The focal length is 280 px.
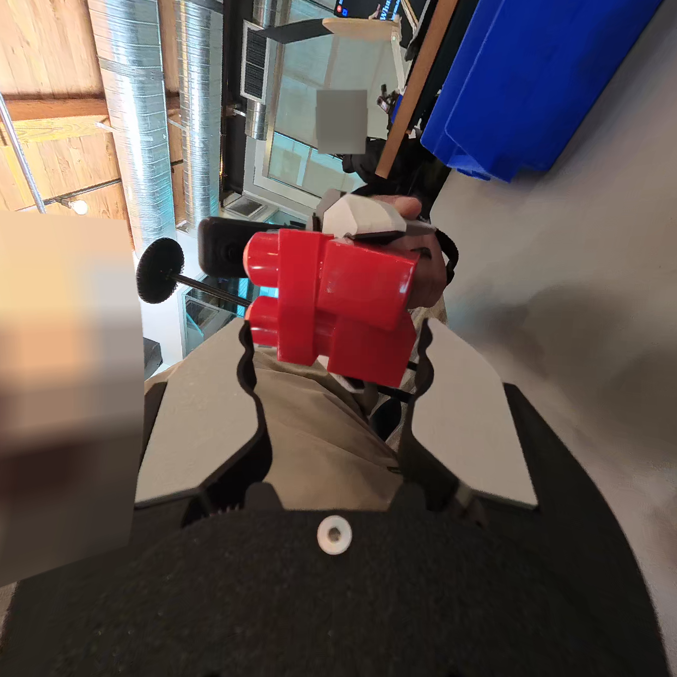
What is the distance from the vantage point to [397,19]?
88.2 cm

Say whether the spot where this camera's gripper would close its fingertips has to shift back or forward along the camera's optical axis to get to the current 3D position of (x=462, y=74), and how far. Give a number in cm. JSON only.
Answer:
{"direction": "forward", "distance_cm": 22.3}

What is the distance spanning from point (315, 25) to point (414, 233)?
1.239m

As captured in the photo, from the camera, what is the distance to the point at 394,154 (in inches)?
25.12

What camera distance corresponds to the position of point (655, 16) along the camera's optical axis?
19.6 cm

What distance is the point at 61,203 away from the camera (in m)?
2.505

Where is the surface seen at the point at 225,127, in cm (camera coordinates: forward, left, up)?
(399.5, 158.5, 296.4)

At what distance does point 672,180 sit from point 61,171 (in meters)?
3.760

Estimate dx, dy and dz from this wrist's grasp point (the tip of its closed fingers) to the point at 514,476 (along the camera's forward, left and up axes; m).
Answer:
(-0.081, -0.039, -0.040)

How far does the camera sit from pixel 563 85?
0.717ft

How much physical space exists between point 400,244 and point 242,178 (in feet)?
18.350

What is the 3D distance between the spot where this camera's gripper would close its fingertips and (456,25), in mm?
703

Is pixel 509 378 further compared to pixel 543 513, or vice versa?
pixel 509 378

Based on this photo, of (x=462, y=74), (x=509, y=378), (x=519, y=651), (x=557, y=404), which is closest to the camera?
(x=519, y=651)

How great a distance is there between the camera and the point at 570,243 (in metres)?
0.195

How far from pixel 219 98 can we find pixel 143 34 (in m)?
0.972

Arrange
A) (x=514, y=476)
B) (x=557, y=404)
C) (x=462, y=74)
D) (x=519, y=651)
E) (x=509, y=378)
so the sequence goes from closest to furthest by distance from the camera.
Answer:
(x=519, y=651)
(x=514, y=476)
(x=557, y=404)
(x=509, y=378)
(x=462, y=74)

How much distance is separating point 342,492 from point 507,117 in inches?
15.50

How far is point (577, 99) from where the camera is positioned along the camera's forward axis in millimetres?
223

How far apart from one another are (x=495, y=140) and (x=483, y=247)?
113mm

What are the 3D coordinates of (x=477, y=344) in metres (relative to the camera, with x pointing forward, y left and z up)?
(0.263, -0.128, -0.006)

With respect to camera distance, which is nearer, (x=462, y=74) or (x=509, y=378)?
(x=509, y=378)

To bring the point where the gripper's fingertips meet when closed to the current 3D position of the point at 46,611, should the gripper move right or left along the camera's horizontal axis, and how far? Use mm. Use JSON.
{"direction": "left", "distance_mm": 45}

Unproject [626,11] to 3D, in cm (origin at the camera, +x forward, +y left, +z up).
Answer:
(19.6, -19.9, 22.6)

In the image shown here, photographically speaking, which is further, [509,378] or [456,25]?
[456,25]

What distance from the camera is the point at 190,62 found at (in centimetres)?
257.9

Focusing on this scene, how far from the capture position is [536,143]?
0.785 ft
